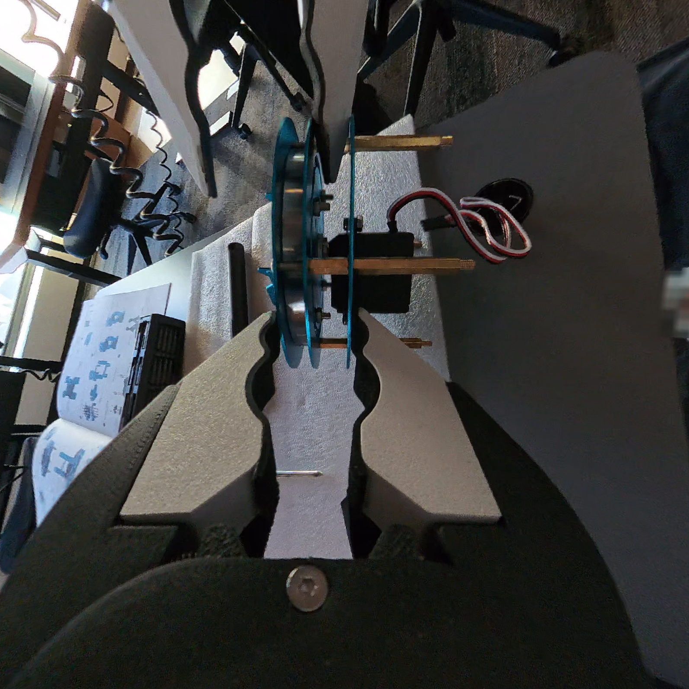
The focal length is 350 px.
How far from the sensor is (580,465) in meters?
0.161

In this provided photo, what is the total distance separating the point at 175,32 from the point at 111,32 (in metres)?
1.920

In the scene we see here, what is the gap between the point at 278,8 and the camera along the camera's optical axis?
1.656 feet

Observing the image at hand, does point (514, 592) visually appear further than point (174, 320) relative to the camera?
No

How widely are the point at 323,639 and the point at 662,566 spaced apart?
0.162 meters

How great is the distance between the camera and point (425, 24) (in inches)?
38.52

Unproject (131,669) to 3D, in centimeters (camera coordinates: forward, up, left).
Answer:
(4.1, -4.0, 2.7)

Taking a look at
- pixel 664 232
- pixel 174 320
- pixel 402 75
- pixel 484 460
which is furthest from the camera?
pixel 402 75

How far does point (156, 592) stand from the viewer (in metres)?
0.048

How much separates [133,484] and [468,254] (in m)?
0.202

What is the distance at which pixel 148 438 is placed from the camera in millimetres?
75

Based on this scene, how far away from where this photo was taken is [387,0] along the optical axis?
0.810 m

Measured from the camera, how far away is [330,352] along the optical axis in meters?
0.252

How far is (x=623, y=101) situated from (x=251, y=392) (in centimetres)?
22.6

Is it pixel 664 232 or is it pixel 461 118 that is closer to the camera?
pixel 461 118

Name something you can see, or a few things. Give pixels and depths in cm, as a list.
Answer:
- grey table (554, 334): 17.8 cm
- black servo (380, 292): 15.0 cm
- round grommet (507, 200): 20.4 cm
- white foam mat (307, 415): 25.3 cm
- blue metal disc assembly (278, 182): 11.7 cm
- pin (301, 474): 24.4 cm

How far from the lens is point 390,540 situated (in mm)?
60

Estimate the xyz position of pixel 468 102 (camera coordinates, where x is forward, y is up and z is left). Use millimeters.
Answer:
(1071, 720, -359)
